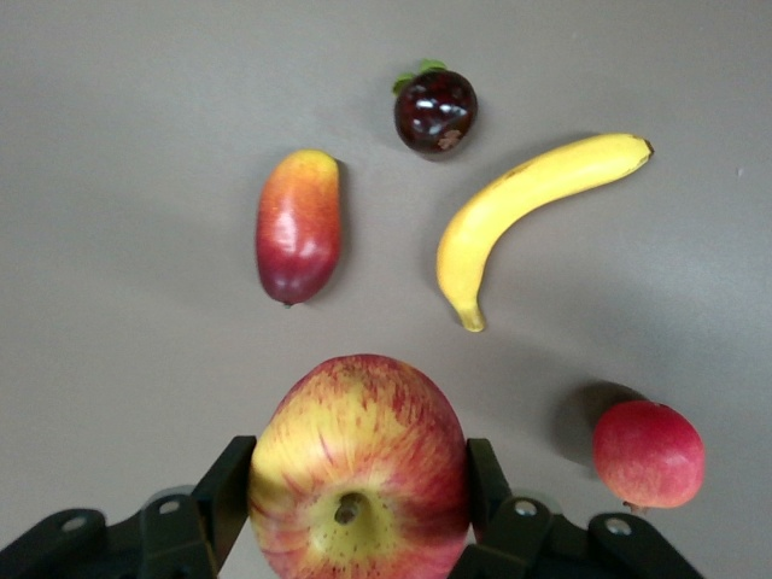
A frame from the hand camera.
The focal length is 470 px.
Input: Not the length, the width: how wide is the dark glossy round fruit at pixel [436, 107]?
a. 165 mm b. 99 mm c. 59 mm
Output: c
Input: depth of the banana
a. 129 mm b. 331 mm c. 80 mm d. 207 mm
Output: b
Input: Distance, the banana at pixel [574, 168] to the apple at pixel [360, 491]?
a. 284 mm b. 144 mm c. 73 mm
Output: a
